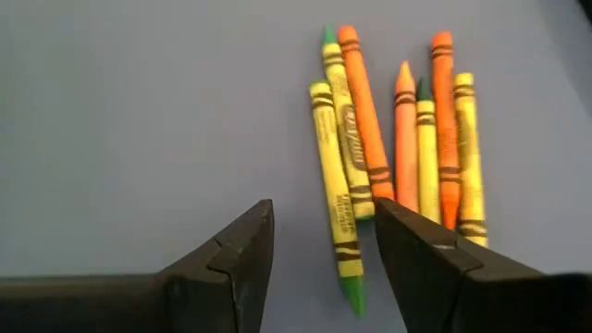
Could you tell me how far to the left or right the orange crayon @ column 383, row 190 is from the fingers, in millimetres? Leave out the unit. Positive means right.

+23

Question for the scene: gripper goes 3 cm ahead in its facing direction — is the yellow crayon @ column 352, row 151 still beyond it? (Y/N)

N.

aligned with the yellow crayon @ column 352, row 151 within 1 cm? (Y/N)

N.

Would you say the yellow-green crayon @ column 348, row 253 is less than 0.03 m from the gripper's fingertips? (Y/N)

Y.

